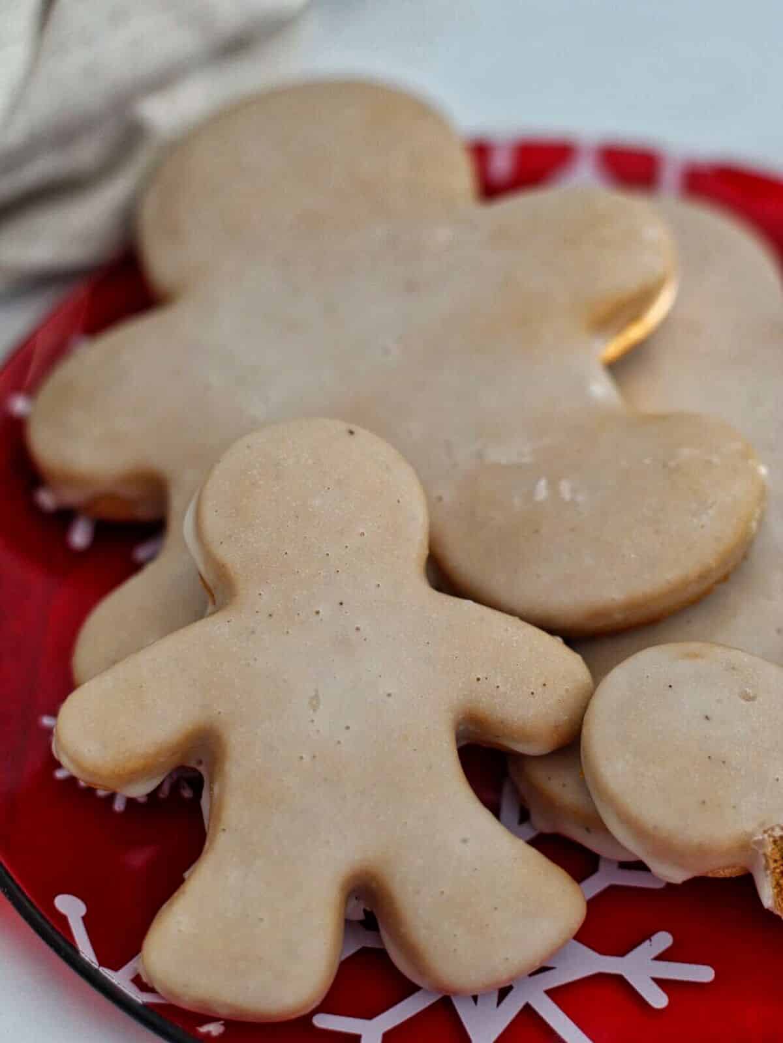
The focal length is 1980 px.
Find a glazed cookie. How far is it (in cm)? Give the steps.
Pixel: (404, 371)
Opposite edges: (107, 335), (754, 465)
Size in the image = √((754 − 107)² + (465 − 335)²) = 660 px
Real size ≈ 10.3 cm
Depth = focal length × real size / size in the image = 1980 × 10.3 / 660 = 30.9 cm
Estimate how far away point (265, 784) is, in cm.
26.2
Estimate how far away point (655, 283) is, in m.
0.312
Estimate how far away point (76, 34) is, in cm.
32.8
